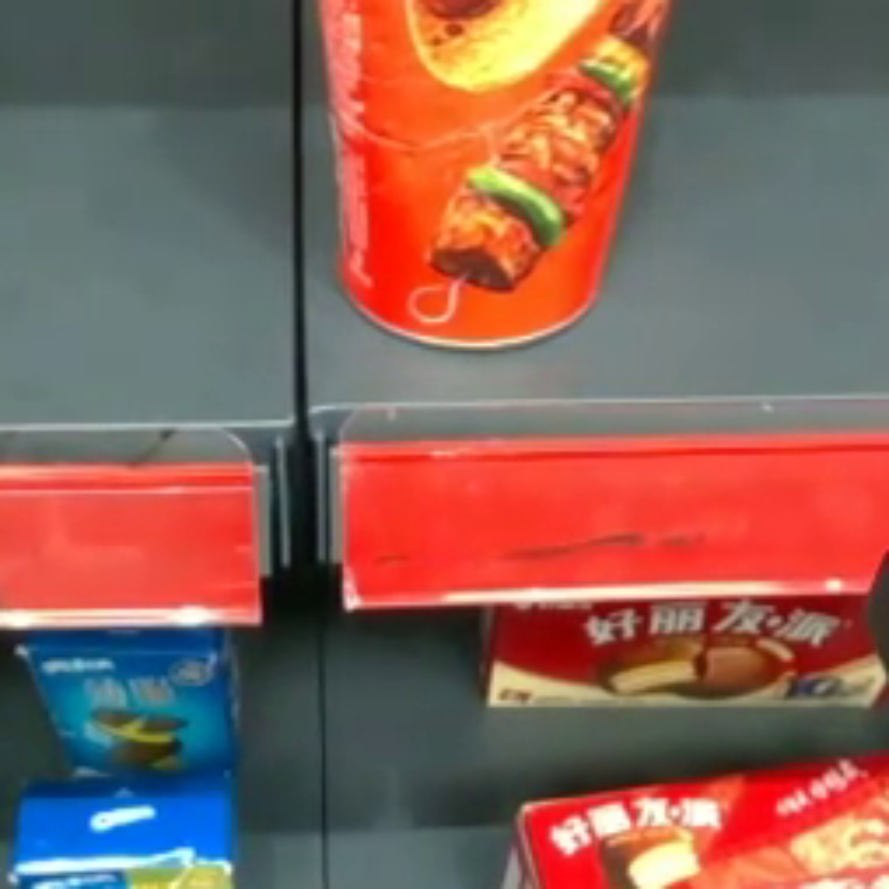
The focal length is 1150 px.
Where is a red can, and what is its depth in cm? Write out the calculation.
Location: (491, 145)
Endpoints: (341, 168), (628, 168)
Size in the image = 628 - 341 = 287 px
Real size: about 6.7 cm
Depth = focal length * real size / size in the image = 1150 * 6.7 / 287 = 26.8 cm
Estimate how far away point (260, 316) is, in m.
0.291
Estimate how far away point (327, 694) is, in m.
0.699
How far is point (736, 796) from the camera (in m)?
0.556
